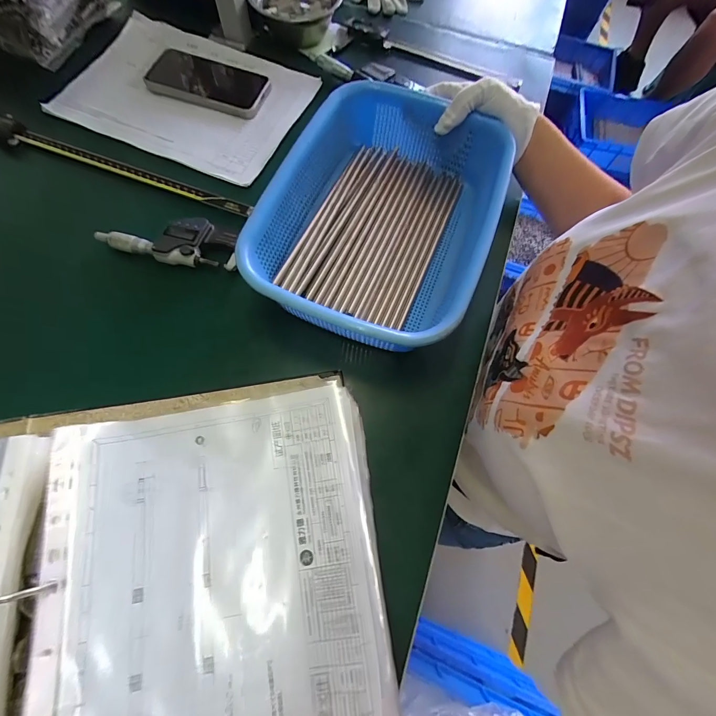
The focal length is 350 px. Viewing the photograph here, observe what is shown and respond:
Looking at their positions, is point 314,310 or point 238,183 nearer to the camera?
point 314,310

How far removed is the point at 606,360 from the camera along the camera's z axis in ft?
0.64

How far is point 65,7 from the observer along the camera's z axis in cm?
43.4

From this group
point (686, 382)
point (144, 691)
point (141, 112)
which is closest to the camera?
point (686, 382)

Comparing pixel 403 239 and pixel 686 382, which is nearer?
pixel 686 382

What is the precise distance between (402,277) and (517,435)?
0.21m

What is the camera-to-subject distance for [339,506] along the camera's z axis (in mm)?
268

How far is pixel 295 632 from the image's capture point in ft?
0.81

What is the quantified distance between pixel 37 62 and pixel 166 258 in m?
0.35

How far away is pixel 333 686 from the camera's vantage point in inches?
9.08

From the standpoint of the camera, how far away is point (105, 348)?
1.282 feet

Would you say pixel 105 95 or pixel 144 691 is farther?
pixel 105 95

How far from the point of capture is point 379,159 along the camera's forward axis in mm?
419

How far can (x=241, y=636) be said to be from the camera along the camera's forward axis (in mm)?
247

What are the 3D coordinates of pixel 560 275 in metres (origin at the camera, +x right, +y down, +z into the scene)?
(0.146, -0.059, 0.249)

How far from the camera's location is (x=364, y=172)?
0.41 meters

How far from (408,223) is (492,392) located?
23.4 centimetres

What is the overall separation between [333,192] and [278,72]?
0.23 metres

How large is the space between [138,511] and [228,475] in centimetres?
7.1

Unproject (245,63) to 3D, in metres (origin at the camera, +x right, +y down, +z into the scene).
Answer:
(-0.152, -0.400, 0.468)

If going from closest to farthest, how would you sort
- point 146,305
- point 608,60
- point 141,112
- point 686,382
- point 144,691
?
point 686,382, point 144,691, point 146,305, point 141,112, point 608,60

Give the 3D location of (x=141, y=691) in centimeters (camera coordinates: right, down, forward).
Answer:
(-14.5, 22.4, 23.2)

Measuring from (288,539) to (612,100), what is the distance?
1.72m
